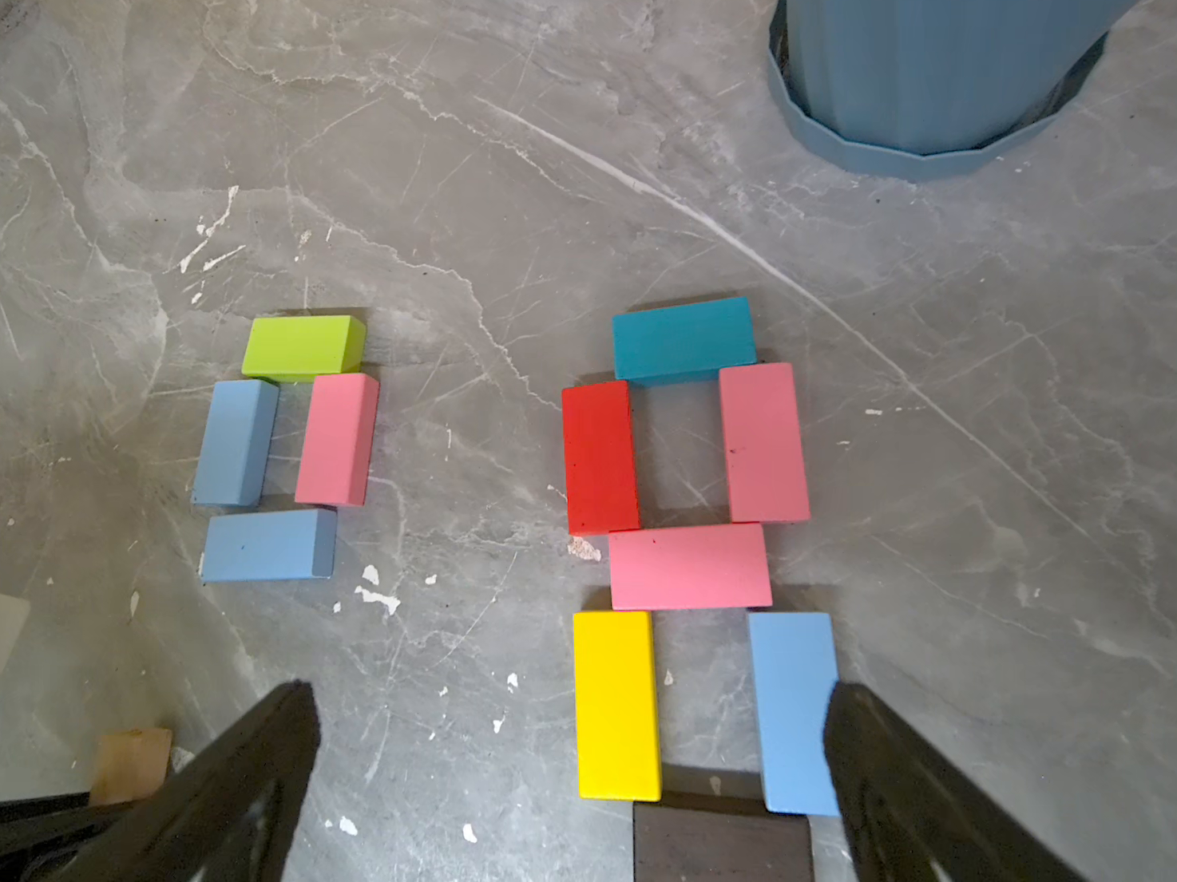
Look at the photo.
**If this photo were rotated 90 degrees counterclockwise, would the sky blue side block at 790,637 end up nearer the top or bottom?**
top

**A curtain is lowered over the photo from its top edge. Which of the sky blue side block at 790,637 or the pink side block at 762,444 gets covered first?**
the pink side block

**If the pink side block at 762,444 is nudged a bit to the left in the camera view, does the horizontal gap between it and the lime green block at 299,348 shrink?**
yes

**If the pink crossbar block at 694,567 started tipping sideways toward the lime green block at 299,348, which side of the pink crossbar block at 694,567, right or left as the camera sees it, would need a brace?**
left

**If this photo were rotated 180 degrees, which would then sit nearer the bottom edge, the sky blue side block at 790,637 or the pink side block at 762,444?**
the pink side block

